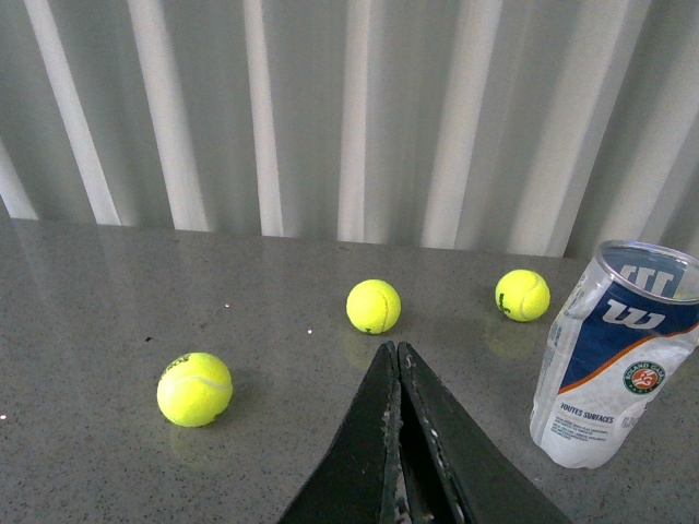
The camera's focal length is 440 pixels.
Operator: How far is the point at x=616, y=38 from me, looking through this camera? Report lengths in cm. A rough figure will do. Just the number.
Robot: 57
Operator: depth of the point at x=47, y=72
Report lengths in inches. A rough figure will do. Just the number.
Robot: 25
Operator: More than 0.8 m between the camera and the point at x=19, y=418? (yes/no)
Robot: no
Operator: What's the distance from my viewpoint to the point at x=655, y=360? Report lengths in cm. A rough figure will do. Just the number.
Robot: 32
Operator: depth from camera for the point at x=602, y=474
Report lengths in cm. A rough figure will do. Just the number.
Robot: 40
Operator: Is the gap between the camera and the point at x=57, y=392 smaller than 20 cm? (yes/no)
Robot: no
